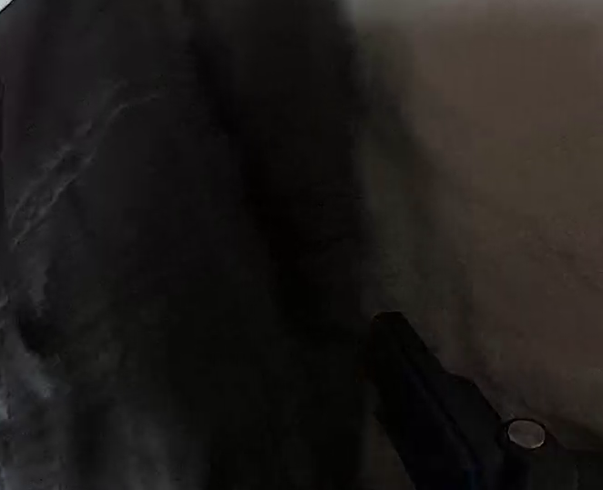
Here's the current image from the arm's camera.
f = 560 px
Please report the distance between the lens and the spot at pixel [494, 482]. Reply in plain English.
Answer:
Roughly 0.077 meters.
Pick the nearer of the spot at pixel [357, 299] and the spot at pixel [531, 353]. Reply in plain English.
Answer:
The spot at pixel [531, 353] is in front.
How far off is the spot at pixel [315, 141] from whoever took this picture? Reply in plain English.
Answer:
Its depth is about 0.128 meters.
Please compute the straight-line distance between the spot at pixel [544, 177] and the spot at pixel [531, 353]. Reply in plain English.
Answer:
Looks like 0.032 meters.
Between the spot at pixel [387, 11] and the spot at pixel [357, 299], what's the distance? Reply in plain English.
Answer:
0.064 meters
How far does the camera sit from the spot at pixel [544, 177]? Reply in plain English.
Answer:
It's about 0.098 meters away.
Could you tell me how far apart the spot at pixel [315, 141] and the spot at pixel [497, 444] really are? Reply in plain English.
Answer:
Close to 0.078 meters.
